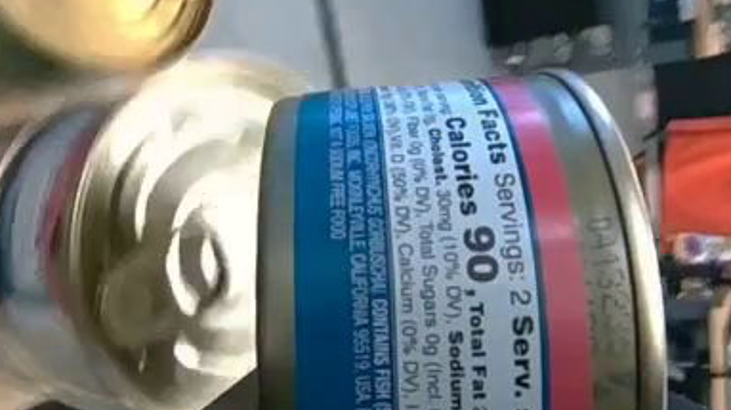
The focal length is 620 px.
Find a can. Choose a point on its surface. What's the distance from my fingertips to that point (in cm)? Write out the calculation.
Where the fingertips would meet: at (438, 366), depth ≈ 10.9 cm
Can: at (460, 296), depth ≈ 6.5 cm
Ahead = object depth − fingertip depth = 6.5 − 10.9 = -4.4 cm
Right of the fingertips ≈ -0.2 cm
Down from the fingertips ≈ -1.5 cm
Straight-line distance = √(ahead² + right² + down²) = √((-4.4)² + (-0.2)² + (-1.5)²) = 4.7 cm
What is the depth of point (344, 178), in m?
0.072
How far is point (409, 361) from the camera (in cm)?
6.3
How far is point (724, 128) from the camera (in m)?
4.052
